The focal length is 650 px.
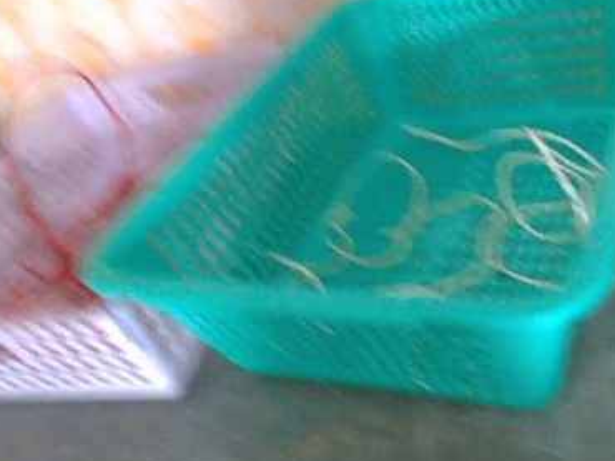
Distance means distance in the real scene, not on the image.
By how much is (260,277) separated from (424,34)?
0.247 metres

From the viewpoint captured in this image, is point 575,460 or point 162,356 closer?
point 575,460

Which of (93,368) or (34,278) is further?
(34,278)

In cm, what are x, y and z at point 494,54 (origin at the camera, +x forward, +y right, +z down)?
(51.2, 14.8, -13.9)

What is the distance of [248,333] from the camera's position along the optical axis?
32.8 cm

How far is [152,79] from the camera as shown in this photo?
64.9 cm

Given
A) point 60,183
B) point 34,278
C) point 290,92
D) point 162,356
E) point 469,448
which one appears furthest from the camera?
point 60,183

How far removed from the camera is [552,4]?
1.551 feet

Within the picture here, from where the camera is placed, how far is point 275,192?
17.75 inches

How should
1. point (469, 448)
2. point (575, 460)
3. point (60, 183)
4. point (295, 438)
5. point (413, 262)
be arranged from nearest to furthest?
point (575, 460)
point (469, 448)
point (295, 438)
point (413, 262)
point (60, 183)

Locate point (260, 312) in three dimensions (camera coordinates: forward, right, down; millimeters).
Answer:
(275, -19, 34)

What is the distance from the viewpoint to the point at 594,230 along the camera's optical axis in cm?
23.3

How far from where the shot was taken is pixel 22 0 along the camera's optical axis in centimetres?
71.9

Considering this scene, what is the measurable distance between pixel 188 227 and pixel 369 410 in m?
0.150

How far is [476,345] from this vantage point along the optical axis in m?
0.269

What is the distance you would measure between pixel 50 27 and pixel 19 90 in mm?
117

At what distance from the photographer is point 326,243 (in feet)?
1.506

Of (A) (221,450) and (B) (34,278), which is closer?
(A) (221,450)

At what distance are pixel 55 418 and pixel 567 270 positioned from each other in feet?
1.090

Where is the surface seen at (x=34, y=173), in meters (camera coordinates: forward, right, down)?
(0.630, -0.245, -0.049)

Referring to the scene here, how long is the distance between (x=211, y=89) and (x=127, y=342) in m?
0.328

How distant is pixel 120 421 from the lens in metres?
0.403

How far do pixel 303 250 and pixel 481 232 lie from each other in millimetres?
123
